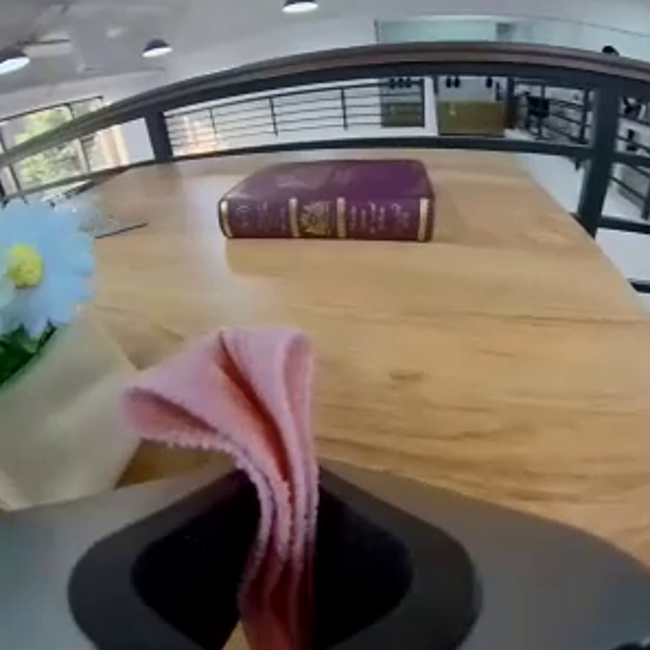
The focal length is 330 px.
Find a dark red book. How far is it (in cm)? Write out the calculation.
Pixel: (327, 202)
Edges: (219, 200), (434, 200)
Span in pixels = 434 - 219 = 215 px
Physical span ≈ 21.7 cm
Distance = focal length × physical span / span in pixels = 330 × 21.7 / 215 = 33.3 cm
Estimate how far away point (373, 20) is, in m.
4.300
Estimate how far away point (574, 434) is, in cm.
12.7
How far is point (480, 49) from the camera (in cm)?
55.4
